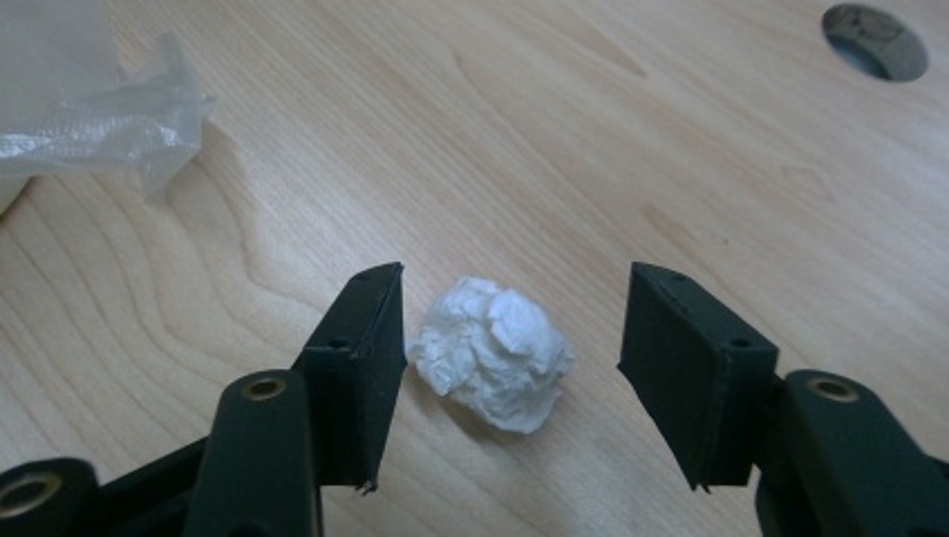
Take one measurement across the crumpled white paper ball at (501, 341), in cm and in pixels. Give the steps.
True span: about 3.0 cm
Edge pixels: (465, 404), (527, 298)
Apparent span = sqrt((527 - 465)^2 + (404 - 298)^2) = 123 px
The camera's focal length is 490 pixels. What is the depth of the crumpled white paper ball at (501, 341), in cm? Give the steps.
Depth = focal length * true span / apparent span = 490 * 3.0 / 123 = 12.0 cm
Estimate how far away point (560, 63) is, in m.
0.185
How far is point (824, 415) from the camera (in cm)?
6.1
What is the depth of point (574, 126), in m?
0.175
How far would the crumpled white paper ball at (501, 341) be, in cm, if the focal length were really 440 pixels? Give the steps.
Depth = focal length * true span / apparent span = 440 * 3.0 / 123 = 10.7 cm
